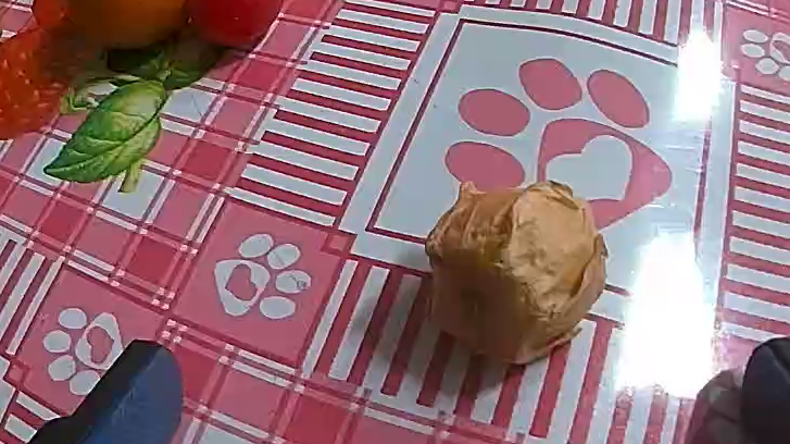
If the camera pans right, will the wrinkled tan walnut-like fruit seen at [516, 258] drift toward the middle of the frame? Yes.
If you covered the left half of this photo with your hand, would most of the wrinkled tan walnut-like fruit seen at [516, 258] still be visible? Yes.
